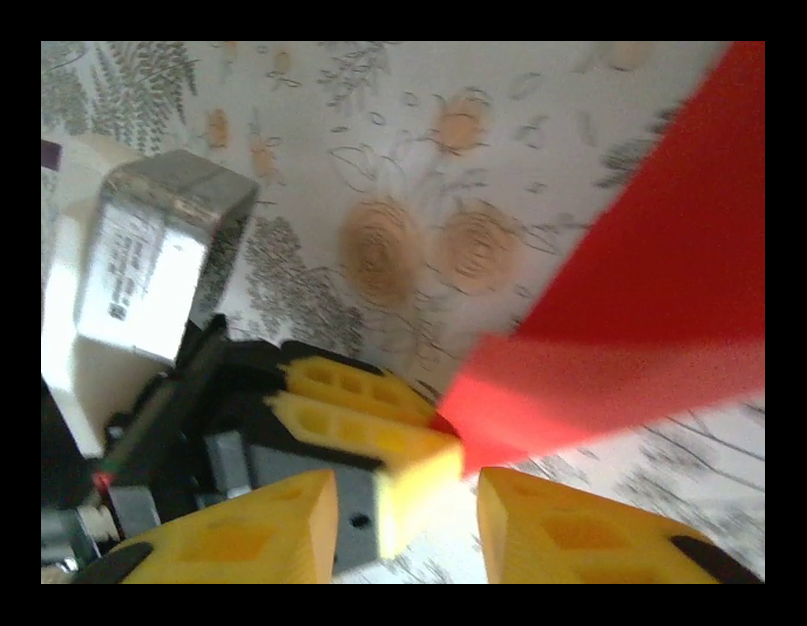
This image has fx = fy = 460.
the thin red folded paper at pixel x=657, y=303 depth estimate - 0.11 m
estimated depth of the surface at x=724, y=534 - 0.11 m
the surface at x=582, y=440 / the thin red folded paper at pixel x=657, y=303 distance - 0.05 m
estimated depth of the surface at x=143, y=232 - 0.10 m
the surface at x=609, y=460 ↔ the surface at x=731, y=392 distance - 0.04 m
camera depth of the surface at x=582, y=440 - 0.13 m
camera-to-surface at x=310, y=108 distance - 0.18 m
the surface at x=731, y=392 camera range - 0.11 m
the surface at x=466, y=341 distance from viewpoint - 0.15 m
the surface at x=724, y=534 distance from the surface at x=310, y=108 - 0.19 m
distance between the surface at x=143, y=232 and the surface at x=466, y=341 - 0.10 m
